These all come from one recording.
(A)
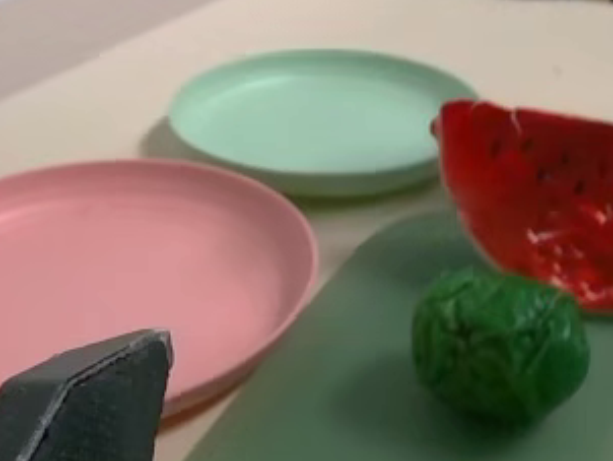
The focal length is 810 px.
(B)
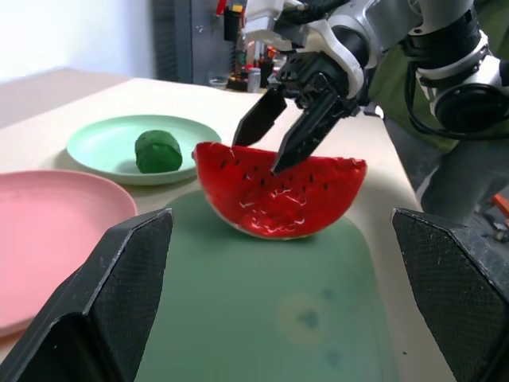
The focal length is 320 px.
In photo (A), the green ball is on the right.
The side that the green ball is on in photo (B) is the left.
